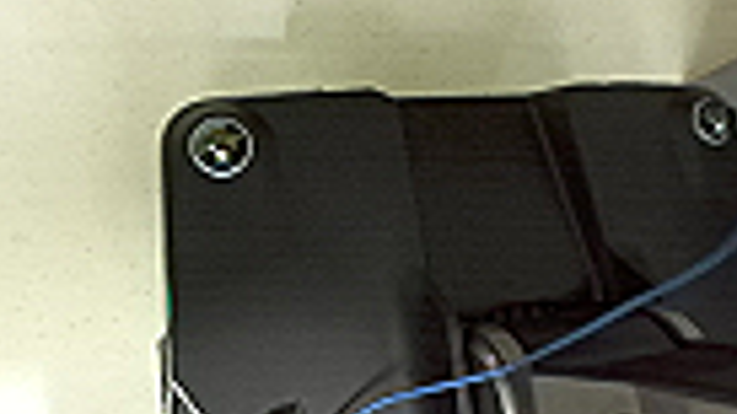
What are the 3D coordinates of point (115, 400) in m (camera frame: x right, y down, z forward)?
(-0.330, 0.254, 0.635)

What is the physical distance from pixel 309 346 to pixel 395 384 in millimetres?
77

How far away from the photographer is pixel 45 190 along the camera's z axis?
2.190 feet

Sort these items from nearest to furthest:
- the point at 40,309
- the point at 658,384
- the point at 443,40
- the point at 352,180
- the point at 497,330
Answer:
the point at 658,384 → the point at 497,330 → the point at 352,180 → the point at 40,309 → the point at 443,40

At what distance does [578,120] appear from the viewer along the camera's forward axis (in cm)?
52.0

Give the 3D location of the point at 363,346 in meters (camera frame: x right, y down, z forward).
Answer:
(-0.004, 0.117, 0.406)

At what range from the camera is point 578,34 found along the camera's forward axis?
2.965 feet

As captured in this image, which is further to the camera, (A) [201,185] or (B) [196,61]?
(B) [196,61]

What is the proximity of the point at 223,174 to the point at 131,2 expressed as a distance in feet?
1.534

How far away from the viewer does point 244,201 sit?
433 millimetres

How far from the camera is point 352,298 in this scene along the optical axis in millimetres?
420

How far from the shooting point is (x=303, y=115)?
0.464 metres

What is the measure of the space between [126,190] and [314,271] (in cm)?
39.9

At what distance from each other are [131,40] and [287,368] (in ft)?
1.878

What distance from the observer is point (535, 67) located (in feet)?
2.851

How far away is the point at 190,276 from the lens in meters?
0.411

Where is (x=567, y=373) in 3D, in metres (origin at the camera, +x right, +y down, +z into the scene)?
(0.130, 0.109, 0.315)

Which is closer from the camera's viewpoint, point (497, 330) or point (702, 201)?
point (497, 330)

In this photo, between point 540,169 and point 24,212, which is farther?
point 24,212

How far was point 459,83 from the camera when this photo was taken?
0.827m

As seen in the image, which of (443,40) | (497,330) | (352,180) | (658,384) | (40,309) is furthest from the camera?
(443,40)

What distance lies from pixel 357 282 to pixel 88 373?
44.2 cm

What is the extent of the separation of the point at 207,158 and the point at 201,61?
1.224 feet
